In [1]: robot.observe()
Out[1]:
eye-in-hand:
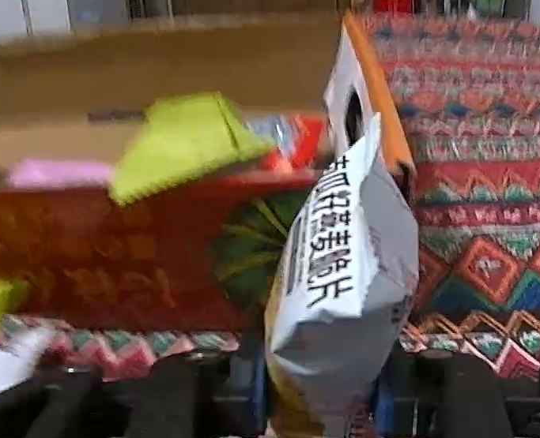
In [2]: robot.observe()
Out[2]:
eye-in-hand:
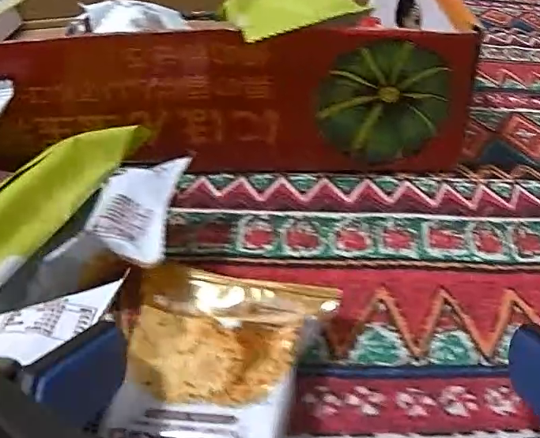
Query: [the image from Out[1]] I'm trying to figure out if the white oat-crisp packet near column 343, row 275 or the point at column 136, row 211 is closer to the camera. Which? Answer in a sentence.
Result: The white oat-crisp packet near column 343, row 275 is closer to the camera.
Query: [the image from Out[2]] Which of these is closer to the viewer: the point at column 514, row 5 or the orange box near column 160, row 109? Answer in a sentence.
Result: That's the orange box near column 160, row 109.
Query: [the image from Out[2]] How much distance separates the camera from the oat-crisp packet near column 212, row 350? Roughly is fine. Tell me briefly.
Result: Depth: 163 millimeters.
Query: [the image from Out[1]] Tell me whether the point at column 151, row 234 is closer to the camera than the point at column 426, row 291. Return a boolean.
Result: True
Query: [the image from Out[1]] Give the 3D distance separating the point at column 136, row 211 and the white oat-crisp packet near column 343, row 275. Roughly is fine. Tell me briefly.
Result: About 118 millimeters, straight-line.
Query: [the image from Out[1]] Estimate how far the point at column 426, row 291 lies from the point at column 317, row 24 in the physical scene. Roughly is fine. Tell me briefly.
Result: Looks like 213 millimeters.
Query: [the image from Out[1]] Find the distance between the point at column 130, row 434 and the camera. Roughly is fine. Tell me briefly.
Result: Roughly 74 millimeters from the viewpoint.
